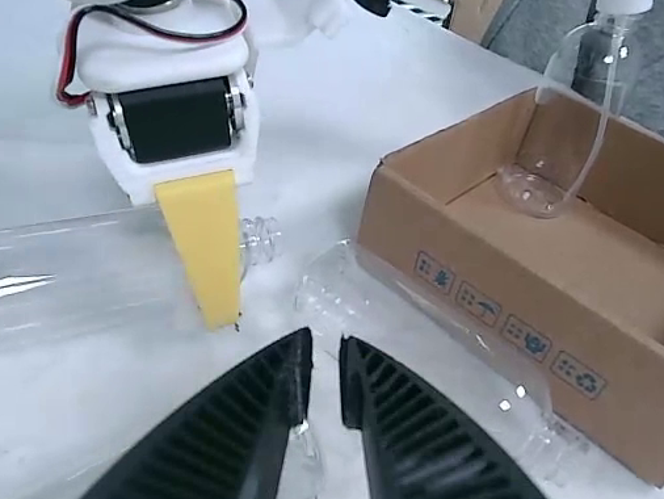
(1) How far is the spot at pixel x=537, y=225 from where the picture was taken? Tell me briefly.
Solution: Roughly 31.4 cm.
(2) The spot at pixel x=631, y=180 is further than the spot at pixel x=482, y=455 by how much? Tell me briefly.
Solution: Roughly 21.2 cm farther from the camera.
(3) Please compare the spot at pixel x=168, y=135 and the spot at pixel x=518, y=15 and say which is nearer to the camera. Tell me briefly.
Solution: The spot at pixel x=168, y=135 is closer.
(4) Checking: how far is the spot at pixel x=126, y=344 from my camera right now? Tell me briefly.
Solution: Somewhere near 22.8 cm.
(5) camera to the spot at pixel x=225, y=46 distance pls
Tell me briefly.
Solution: Around 17.5 cm.
